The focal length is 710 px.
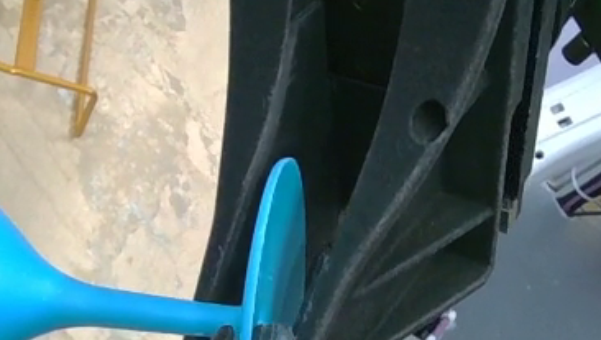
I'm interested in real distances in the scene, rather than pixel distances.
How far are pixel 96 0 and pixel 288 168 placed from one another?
47.0 cm

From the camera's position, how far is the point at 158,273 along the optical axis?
47.8cm

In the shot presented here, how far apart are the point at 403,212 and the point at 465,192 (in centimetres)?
2.3

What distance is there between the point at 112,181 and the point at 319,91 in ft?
1.112

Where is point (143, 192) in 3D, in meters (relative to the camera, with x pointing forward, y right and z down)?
(0.509, -0.113, 0.017)

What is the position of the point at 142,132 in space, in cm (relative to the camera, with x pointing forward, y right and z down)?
(53.7, -12.0, -2.8)

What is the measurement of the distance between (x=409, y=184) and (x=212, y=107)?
0.448 m

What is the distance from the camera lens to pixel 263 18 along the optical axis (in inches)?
6.89

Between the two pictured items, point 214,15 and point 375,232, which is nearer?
point 375,232

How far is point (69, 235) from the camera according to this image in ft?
1.498

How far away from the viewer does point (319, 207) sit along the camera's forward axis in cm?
19.7

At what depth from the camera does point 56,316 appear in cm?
16.0

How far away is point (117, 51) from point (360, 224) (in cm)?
44.8

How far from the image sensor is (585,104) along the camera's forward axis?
1.499ft

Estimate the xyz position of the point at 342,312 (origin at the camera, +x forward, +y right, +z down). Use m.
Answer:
(0.162, 0.010, 0.033)

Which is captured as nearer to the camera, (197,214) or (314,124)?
(314,124)

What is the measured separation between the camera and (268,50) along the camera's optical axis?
0.175 metres

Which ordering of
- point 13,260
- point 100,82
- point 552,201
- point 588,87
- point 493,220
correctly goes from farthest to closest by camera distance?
point 552,201 → point 100,82 → point 588,87 → point 493,220 → point 13,260

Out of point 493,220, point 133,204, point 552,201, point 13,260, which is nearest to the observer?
point 13,260

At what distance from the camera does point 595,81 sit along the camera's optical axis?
461 millimetres

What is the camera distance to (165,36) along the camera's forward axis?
1.989 feet

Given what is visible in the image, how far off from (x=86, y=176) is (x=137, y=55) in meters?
0.133

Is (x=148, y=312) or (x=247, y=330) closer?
(x=247, y=330)
